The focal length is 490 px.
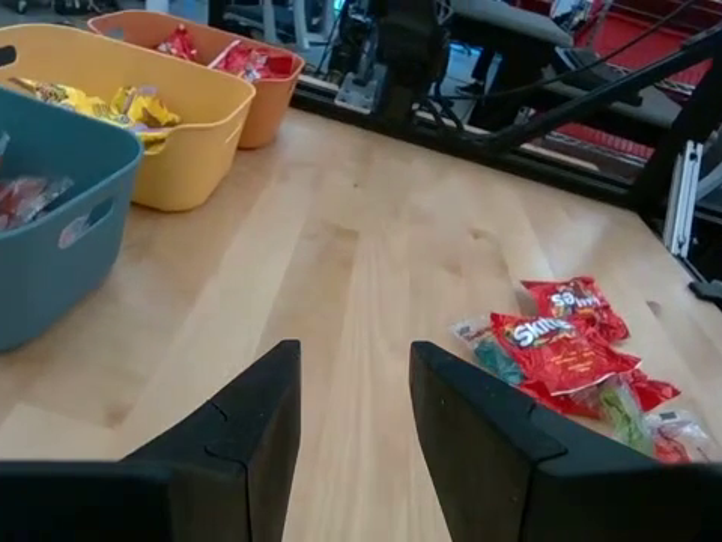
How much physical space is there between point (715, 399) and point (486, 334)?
7.46 inches

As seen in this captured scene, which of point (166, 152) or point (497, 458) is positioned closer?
point (497, 458)

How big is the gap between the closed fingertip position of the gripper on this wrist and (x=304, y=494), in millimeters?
140

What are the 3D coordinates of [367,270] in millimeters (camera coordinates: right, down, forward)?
(5, -1, 389)

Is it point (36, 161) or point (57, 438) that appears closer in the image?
point (57, 438)

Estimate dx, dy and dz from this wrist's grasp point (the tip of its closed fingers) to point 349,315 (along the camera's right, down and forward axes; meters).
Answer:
(-0.009, 0.010, 0.226)

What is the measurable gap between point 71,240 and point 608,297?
447 millimetres

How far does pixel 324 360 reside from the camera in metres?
0.293

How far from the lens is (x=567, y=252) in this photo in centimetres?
53.0

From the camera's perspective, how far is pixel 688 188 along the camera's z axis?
2.157 feet

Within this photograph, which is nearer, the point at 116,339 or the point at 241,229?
the point at 116,339

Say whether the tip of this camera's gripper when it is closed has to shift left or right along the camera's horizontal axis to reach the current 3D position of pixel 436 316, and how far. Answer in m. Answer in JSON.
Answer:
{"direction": "right", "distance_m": 0.054}

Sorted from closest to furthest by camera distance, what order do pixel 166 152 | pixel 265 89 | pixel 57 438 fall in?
pixel 57 438, pixel 166 152, pixel 265 89

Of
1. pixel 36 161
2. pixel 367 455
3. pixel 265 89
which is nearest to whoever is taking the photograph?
pixel 367 455

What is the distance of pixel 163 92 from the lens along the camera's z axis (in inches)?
16.95

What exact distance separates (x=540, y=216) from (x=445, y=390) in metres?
0.548

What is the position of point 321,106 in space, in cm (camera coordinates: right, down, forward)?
(-5.6, -22.5, 66.5)

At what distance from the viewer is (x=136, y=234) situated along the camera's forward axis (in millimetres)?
336

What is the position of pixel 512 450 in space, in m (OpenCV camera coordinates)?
(0.020, 0.024, 0.066)

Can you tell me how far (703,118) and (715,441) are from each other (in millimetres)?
477

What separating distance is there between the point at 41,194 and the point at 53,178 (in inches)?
0.59

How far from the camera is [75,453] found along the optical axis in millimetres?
201

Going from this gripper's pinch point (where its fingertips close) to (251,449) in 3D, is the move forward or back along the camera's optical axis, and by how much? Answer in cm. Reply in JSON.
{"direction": "back", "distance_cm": 4.9}

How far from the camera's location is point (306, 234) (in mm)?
405

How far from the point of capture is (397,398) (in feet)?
0.942

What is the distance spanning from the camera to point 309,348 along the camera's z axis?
29.7 centimetres

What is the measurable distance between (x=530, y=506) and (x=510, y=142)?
2.235 feet
